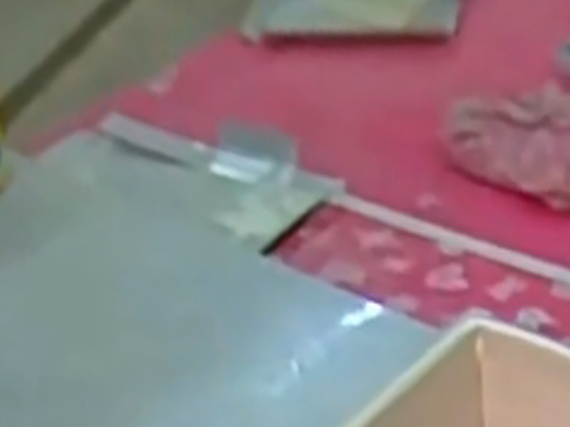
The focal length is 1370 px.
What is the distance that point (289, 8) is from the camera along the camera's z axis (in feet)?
3.245

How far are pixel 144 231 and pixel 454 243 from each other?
0.152m

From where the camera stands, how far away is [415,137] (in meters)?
0.755

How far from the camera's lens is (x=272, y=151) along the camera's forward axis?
0.762 meters

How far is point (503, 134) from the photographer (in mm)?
738

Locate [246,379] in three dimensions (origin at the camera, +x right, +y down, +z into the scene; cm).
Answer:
(-1.5, 6.6, 55.2)

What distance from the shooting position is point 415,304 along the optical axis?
640 mm

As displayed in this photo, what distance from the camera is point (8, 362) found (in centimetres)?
58.3

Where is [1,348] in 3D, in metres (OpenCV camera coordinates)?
(-0.116, 0.056, 0.591)

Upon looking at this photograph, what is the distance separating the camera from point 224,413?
537 millimetres

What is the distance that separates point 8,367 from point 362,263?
0.180 metres

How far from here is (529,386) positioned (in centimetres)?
43.5

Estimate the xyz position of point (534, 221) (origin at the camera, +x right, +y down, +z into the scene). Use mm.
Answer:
(124, 4, 680)

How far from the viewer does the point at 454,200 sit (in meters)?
0.714
